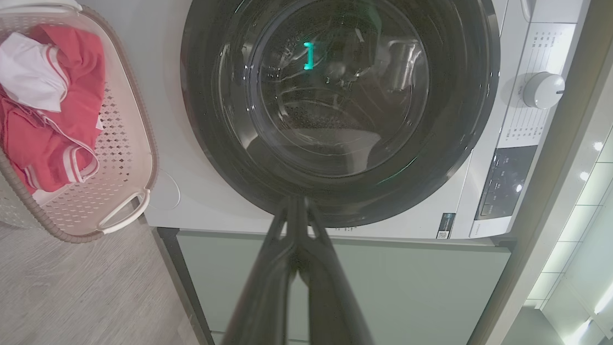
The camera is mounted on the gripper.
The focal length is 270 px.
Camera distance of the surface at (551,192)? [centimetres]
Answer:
about 51.8 cm
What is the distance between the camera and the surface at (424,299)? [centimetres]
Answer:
about 67.1 cm
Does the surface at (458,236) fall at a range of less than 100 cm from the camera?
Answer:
yep
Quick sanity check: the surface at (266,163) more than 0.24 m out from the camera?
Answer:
yep
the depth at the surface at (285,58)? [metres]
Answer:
about 0.486 m
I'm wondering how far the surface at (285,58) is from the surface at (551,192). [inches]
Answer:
about 22.7 in
